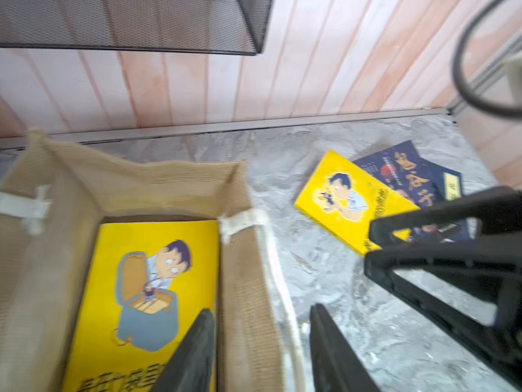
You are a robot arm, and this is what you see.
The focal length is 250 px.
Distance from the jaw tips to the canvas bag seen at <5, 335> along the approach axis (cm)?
4.1 centimetres.
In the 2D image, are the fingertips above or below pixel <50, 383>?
Above.
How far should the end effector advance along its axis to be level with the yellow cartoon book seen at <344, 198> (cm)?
35.8 centimetres.
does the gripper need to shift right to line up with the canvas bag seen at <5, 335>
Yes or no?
No.
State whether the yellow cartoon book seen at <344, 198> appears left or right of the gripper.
Right.
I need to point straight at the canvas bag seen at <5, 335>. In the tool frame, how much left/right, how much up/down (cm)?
Left 17.2 centimetres and down 7.7 centimetres.
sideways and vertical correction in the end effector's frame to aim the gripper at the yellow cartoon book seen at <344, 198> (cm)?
Right 16.2 centimetres and down 17.7 centimetres.
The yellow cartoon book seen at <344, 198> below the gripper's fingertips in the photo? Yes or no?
No.
